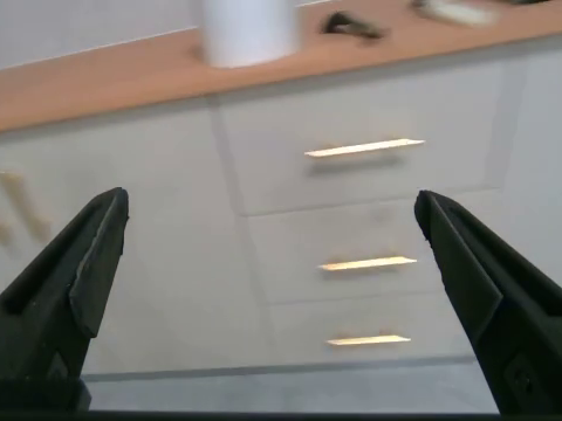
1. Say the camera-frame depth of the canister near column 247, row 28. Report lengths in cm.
Approximately 52.0 cm.
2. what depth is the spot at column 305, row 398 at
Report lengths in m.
I'd say 0.974 m.
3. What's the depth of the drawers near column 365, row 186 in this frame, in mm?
Somewhere near 644 mm.
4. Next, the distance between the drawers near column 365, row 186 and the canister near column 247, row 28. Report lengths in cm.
The distance is about 30.4 cm.
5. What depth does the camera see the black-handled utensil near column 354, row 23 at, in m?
Estimated at 0.589 m.
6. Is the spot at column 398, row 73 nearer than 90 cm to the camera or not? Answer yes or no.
yes
